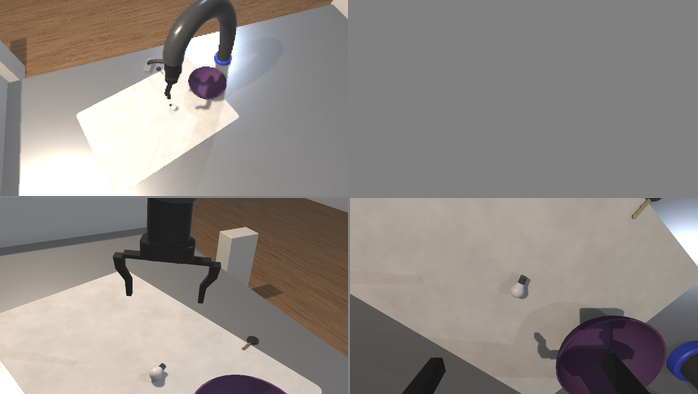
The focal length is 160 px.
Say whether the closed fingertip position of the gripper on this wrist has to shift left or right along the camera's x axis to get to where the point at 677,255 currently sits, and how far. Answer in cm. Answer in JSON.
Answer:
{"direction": "right", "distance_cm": 24.5}

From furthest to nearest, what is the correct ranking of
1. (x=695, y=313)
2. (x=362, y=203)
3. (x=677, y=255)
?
1. (x=695, y=313)
2. (x=677, y=255)
3. (x=362, y=203)

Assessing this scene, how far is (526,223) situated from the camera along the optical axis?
0.235 metres

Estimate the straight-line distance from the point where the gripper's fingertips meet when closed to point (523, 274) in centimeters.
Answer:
17.6

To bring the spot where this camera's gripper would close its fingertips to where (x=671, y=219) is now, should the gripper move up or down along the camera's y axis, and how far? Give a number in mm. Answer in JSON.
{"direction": "up", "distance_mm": 157}

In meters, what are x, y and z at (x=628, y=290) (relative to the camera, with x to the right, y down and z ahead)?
(0.181, -0.009, 0.275)

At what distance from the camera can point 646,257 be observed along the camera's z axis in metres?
0.254

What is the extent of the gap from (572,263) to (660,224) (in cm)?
13.6

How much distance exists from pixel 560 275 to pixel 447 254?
18.2 centimetres

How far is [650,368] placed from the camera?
0.909ft

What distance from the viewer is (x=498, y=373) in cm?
34.4

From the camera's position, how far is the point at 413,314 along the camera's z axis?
289 mm

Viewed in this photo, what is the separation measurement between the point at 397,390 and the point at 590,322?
0.442m

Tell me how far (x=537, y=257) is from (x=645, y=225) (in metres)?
0.165

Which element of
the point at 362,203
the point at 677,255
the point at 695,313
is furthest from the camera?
the point at 695,313

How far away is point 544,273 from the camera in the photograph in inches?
10.33

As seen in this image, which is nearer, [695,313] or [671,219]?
[671,219]

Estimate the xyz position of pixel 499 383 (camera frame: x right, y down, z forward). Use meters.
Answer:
(-0.054, 0.196, 0.356)

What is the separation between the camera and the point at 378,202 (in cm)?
22.4

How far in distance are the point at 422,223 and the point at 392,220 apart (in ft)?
0.143

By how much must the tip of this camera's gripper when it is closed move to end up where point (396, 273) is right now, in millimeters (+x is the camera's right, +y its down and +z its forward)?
(-208, -82, 155)

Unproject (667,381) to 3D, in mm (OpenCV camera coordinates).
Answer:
(322, 190, 357)

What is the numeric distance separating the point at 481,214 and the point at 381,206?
5.56 inches

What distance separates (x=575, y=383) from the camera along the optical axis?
303mm

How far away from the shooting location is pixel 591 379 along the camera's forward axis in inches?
12.45

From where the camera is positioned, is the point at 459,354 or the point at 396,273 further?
the point at 459,354
